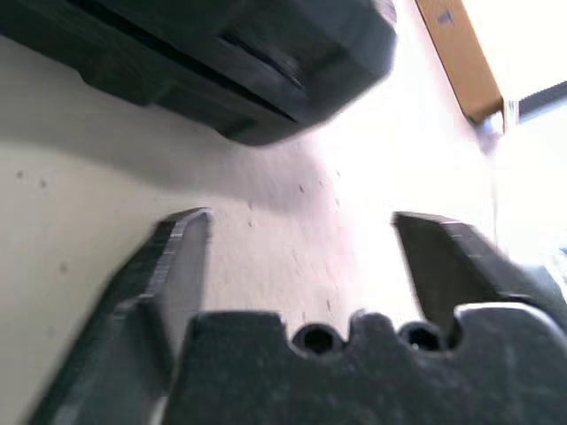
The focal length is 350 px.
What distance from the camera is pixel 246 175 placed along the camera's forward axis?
129 mm

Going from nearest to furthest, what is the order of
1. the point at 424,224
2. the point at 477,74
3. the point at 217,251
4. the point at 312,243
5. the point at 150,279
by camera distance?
1. the point at 150,279
2. the point at 424,224
3. the point at 217,251
4. the point at 312,243
5. the point at 477,74

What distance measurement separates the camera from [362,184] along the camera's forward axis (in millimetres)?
191

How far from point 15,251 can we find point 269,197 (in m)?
0.083

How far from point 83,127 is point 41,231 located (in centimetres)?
2.8

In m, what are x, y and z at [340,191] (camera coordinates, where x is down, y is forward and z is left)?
(-0.009, 0.174, -0.031)

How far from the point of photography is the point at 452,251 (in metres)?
0.073

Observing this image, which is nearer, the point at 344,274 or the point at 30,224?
the point at 30,224

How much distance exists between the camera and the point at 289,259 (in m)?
0.132

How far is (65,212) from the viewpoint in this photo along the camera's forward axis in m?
0.081

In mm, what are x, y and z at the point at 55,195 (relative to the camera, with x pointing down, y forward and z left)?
(-4, 80, 52)

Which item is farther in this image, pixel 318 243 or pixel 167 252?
pixel 318 243

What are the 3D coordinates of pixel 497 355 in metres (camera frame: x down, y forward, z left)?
(0.021, 0.050, -0.032)

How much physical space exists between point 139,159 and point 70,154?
0.017 metres

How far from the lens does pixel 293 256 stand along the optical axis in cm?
13.5

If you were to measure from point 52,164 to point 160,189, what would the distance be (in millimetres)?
27

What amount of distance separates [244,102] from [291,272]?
0.214ft

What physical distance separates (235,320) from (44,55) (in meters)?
0.077

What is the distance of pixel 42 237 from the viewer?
7.6 centimetres

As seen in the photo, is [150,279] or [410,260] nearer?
[150,279]

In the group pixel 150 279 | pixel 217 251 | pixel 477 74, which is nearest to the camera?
pixel 150 279

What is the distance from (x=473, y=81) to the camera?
1.440 ft

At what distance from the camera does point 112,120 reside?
9.3 centimetres
